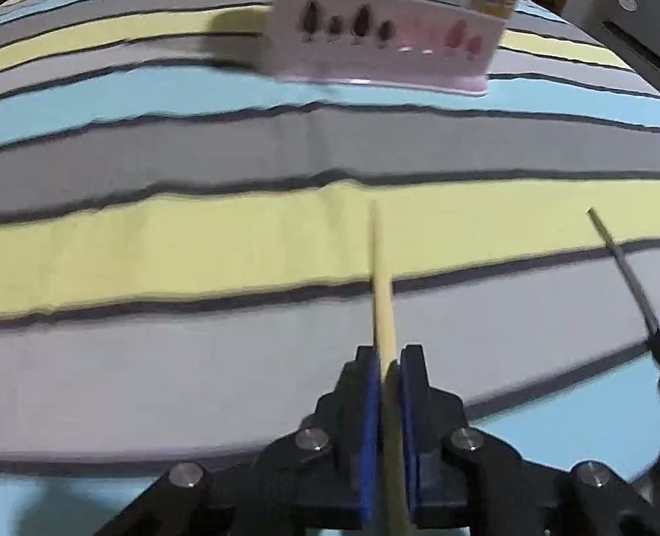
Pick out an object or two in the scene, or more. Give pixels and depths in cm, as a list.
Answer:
- striped tablecloth (125, 168): 16.2 cm
- pale wooden chopstick (380, 288): 14.3 cm

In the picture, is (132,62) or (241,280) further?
(132,62)

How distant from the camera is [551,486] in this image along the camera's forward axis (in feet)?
0.206

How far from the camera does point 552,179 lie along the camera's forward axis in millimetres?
191

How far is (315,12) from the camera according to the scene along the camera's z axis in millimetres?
185

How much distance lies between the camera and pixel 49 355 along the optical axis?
0.113 meters

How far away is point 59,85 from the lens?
193mm

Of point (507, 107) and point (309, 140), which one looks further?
point (507, 107)

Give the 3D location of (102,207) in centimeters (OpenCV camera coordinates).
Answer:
(-9.4, -2.3, 14.9)

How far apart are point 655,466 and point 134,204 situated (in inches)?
9.10

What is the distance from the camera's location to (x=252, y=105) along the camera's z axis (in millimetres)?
194

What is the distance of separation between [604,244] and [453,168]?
0.086 m

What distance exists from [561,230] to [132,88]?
0.235m

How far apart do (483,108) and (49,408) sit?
0.257m

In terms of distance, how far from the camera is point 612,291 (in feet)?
0.503

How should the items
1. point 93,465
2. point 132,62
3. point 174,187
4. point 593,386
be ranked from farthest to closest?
point 132,62 > point 174,187 > point 593,386 > point 93,465

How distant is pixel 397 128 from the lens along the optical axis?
0.643 ft

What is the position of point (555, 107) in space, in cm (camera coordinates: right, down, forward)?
(15.2, -11.1, 23.6)
